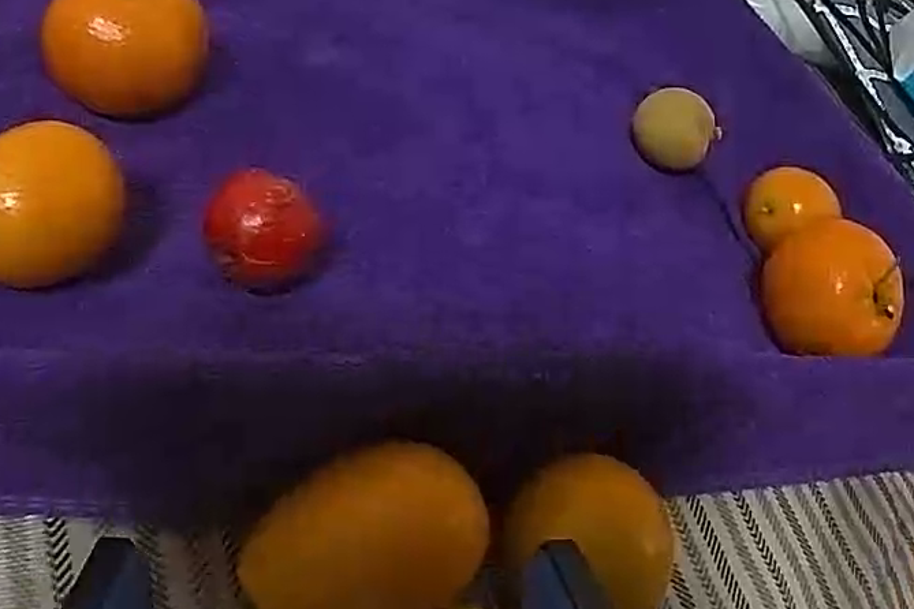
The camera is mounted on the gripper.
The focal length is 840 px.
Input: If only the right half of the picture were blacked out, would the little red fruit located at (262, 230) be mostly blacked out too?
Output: No
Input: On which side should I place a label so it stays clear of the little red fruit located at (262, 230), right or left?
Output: Right
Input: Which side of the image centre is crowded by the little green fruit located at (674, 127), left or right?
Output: Right
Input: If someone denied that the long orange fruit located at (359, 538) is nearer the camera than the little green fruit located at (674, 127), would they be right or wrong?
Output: Wrong
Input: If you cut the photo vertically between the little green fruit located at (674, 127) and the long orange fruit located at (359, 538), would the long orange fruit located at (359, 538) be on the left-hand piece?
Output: Yes
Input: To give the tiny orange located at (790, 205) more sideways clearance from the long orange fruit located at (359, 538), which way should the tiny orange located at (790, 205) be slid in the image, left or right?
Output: Right
